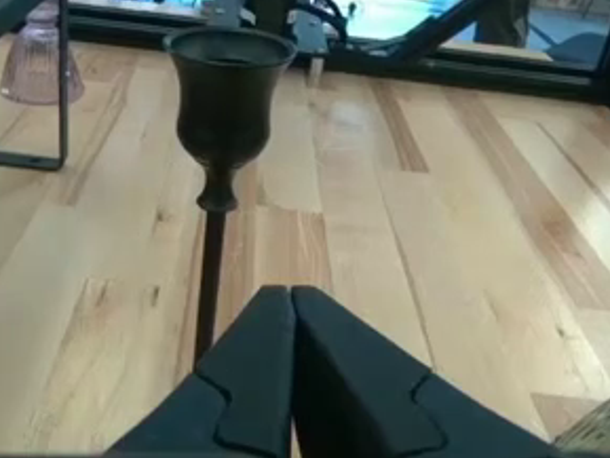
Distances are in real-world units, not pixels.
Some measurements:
The distance from pixel x=28, y=393 to pixel x=22, y=176 is 8 inches.
Of pixel x=323, y=260 and pixel x=252, y=347, the more remote from the camera is pixel x=323, y=260.
Relative to the camera, pixel x=22, y=176 sits at a depth of 17 inches.
Going straight from pixel x=323, y=260 to pixel x=68, y=397 covers 7 inches.
